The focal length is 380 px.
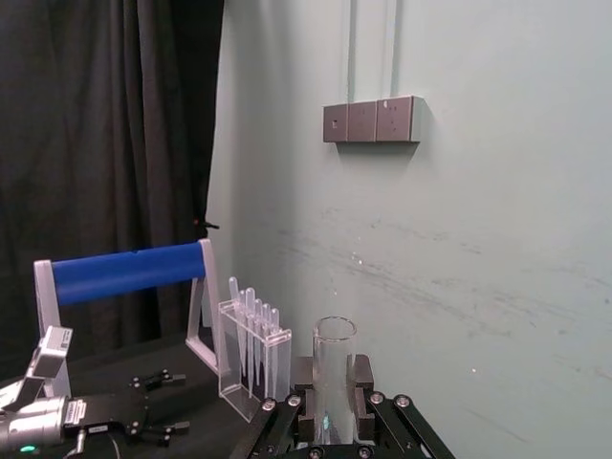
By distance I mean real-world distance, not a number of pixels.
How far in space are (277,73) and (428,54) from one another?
0.530 meters

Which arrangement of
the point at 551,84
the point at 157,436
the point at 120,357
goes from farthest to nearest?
the point at 120,357 > the point at 551,84 > the point at 157,436

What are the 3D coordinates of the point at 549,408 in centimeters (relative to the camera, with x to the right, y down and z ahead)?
(40.1, 29.0, 62.4)

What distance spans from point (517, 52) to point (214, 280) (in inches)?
26.76

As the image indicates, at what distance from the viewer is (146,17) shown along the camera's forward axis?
964mm

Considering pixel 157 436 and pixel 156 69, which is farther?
pixel 156 69

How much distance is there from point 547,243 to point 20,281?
1.434 metres

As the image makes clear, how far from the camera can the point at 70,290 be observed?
0.613 m

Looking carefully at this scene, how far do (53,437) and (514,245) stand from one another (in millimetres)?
724

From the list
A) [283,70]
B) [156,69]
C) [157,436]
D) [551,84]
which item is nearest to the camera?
[157,436]

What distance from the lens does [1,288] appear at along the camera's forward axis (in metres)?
1.175

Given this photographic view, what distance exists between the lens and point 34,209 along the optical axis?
1158mm

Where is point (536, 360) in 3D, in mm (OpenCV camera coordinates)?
(384, 211, 631)

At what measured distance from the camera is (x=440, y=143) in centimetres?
72.7

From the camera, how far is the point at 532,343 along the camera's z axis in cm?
63.4

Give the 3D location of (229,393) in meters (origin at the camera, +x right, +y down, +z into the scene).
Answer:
(-0.155, 0.303, 0.719)

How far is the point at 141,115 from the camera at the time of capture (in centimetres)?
103.5

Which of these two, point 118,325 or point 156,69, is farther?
point 118,325

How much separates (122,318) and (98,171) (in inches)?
18.13

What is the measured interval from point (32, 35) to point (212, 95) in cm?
51.2

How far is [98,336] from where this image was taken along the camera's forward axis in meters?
1.202

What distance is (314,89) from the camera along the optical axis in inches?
39.38
